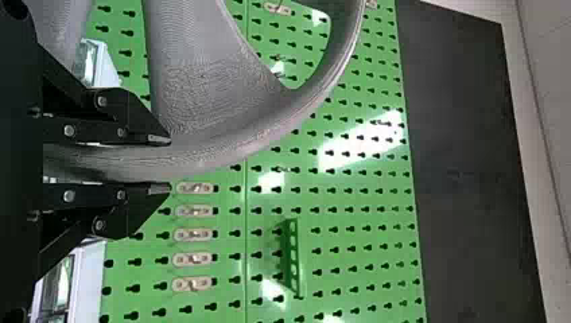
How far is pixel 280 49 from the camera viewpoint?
30.62 inches

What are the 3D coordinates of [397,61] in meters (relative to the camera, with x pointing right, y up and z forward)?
(0.351, 0.327, 0.916)

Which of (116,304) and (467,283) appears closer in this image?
(116,304)

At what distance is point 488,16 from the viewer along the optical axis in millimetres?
1316

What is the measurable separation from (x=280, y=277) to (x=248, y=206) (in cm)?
18.4

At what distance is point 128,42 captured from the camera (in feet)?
2.121

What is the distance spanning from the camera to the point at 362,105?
838mm

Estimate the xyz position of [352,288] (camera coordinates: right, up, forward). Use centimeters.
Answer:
(16.7, -31.9, 74.3)

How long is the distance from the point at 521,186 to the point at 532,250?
0.242m

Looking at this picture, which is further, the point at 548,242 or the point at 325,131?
the point at 548,242

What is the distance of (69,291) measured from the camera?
40.4 centimetres

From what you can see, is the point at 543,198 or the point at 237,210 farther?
the point at 543,198

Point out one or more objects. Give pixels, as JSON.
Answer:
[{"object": "wheel", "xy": [270, 127]}]

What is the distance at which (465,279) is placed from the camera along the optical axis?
3.083 feet

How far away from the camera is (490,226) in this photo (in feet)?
3.344

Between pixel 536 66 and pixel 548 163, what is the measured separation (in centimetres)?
45.1

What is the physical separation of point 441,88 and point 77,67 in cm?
107.3

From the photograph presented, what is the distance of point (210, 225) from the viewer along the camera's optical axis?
2.084 ft
